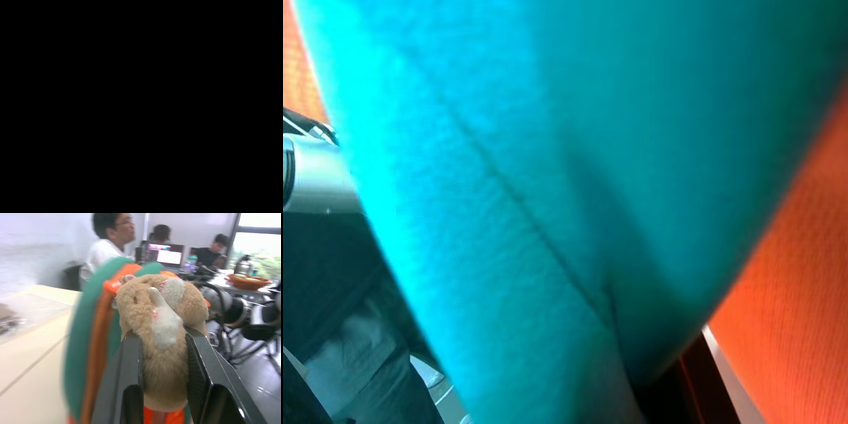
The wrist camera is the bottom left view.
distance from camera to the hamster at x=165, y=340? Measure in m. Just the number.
0.075
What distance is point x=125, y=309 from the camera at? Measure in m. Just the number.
0.091
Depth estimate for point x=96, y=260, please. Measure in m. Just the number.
0.966
